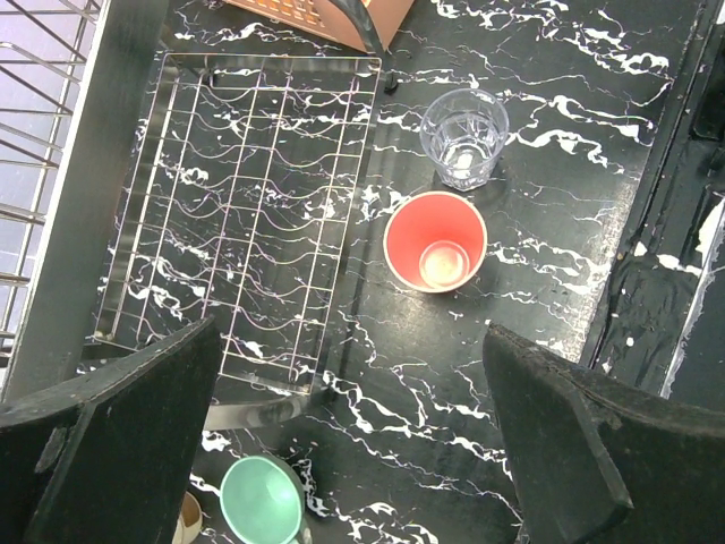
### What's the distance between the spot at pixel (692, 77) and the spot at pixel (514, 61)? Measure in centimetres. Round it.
18 centimeters

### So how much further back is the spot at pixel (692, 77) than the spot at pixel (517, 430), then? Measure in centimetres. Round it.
34 centimeters

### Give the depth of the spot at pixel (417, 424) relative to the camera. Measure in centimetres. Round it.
48 centimeters

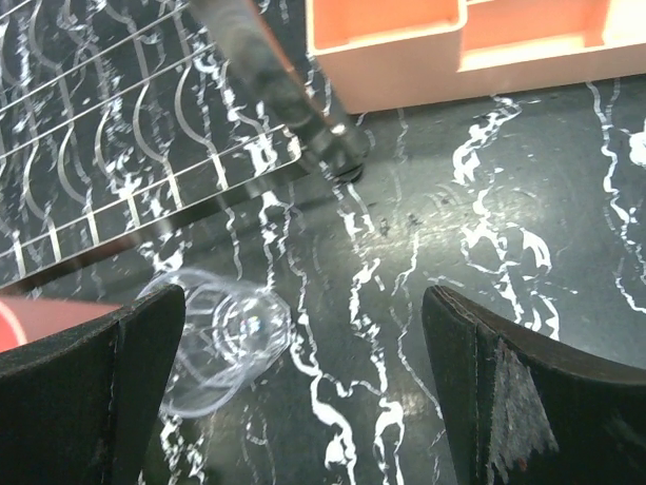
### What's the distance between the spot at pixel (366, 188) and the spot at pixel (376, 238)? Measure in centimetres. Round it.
4 centimeters

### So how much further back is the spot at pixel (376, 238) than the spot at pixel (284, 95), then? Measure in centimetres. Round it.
11 centimeters

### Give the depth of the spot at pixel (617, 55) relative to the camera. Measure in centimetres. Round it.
24 centimeters

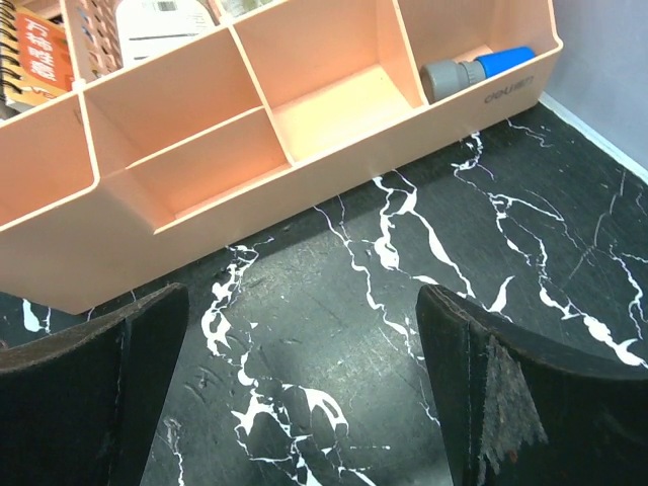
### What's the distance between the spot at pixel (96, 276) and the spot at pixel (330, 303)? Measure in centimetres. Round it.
13 centimeters

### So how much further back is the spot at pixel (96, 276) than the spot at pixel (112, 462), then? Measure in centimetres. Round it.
12 centimeters

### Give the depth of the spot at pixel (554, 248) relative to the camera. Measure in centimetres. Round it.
21 centimeters

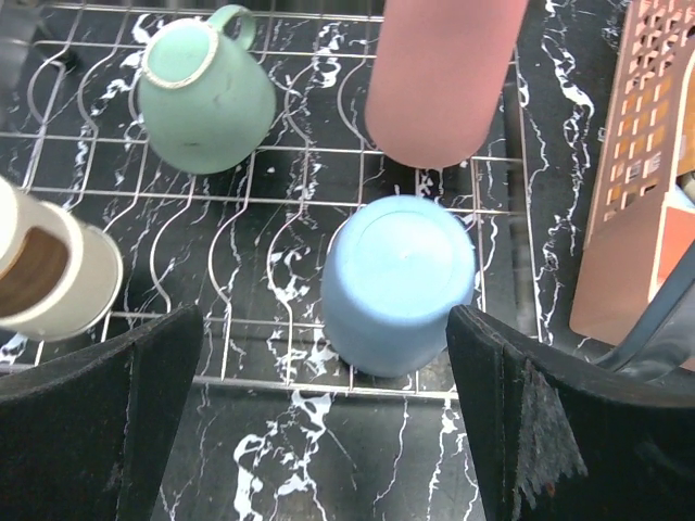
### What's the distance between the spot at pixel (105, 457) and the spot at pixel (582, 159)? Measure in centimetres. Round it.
37 centimeters

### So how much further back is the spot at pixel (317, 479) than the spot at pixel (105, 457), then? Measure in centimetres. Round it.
19 centimeters

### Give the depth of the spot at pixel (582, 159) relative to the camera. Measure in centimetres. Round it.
34 centimeters

